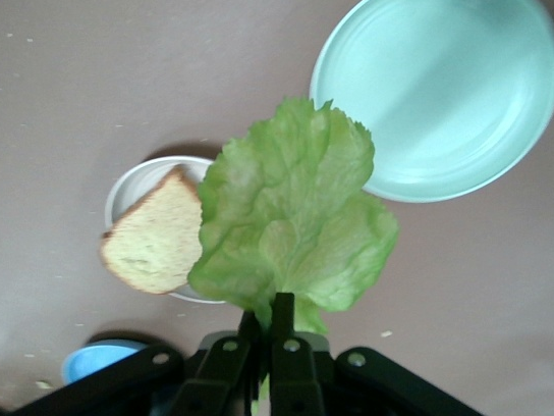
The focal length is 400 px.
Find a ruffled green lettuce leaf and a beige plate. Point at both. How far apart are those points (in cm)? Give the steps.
Ruffled green lettuce leaf: at (287, 213), depth ~ 15.9 cm
Beige plate: at (128, 194), depth ~ 42.7 cm
Gap across the image ~ 18.0 cm
Depth gap = 42.7 - 15.9 = 26.8 cm
Distance = sqrt(gap across the image**2 + depth gap**2) = sqrt(18.0**2 + 26.8**2) = 32.3 cm
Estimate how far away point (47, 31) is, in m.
0.362
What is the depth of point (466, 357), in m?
0.515
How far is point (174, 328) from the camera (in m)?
0.556
